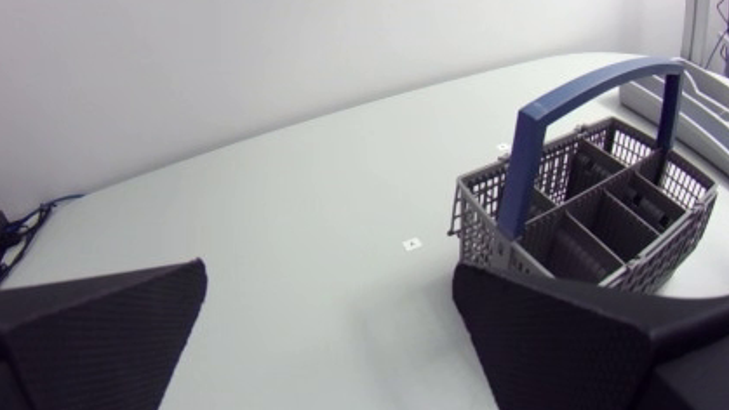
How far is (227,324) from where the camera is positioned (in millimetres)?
372

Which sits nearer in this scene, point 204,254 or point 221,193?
point 204,254

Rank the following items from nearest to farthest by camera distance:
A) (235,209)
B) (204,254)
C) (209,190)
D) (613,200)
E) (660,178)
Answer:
(613,200)
(660,178)
(204,254)
(235,209)
(209,190)

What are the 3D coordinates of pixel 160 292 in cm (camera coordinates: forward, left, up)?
(7.4, 4.3, -1.9)

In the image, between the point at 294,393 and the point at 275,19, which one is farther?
the point at 275,19

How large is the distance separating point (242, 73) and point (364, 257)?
16.11 inches

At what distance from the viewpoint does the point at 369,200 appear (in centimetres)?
50.3

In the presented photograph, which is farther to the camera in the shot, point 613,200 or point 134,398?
point 613,200

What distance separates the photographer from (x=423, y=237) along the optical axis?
17.23 inches

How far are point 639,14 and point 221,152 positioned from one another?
1237 mm

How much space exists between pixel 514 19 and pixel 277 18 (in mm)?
521

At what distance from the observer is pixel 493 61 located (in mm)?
809

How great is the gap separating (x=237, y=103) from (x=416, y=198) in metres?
0.377

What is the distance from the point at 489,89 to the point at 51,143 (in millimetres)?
841

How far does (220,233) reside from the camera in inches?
19.17

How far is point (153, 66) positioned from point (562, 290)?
67.7cm

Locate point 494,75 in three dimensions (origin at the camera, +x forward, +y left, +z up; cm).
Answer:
(76.3, -27.7, 26.5)

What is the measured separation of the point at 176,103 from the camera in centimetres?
61.5

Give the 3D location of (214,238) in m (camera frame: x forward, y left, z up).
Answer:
(0.479, 0.190, -0.046)

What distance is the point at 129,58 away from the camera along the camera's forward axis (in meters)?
0.537

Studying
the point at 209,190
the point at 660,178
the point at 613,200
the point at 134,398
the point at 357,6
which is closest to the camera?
the point at 134,398

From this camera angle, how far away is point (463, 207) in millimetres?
319

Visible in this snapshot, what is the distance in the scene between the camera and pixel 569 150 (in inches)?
13.86
